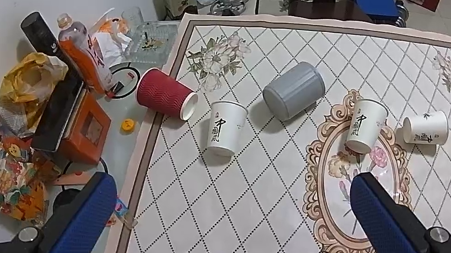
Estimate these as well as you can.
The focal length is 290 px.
To get the red ribbed cup near (x=160, y=93) to the position of the grey cup near (x=297, y=89), move it in camera terms 0.268m to the right, 0.008m up and 0.030m back.
The vertical direction in the picture that takes the white printed cup near (x=428, y=128) to the bottle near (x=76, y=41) is up.
The move from the white paper cup near (x=369, y=118) to the grey cup near (x=297, y=89) in camera left/right, up/down and forward/back is 0.134m to the left, 0.056m up and 0.042m forward.
to get centred horizontally in the frame, the white printed cup near (x=428, y=128) needs to go left.
